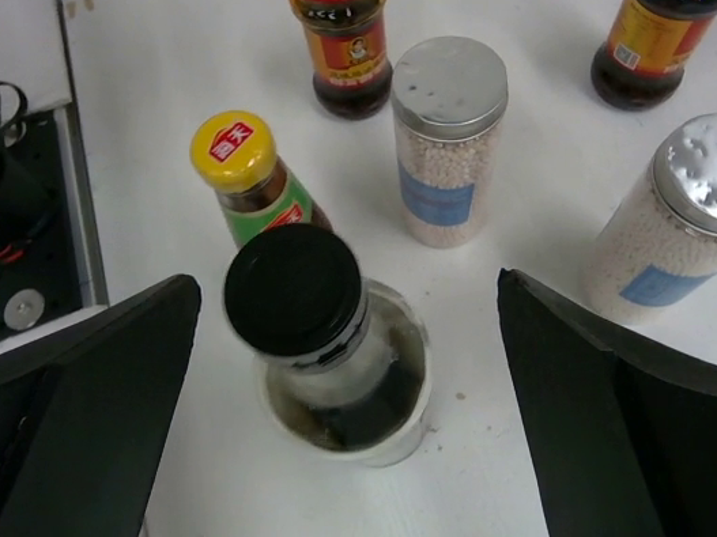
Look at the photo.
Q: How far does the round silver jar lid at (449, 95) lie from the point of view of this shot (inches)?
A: ~10 inches
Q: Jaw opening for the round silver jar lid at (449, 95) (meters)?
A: ~0.05 meters
